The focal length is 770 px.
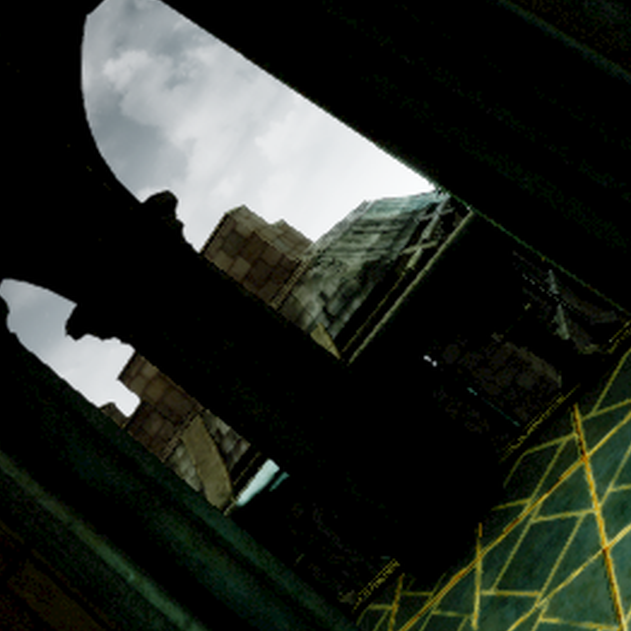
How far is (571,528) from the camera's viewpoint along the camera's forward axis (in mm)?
4609

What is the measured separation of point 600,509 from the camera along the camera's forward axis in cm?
449

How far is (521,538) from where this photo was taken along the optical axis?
5083 millimetres

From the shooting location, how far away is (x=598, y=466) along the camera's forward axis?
16.0ft

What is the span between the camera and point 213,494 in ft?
54.7

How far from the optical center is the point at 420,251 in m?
16.1

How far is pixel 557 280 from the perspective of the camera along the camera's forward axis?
22596 mm

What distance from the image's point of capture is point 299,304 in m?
16.2
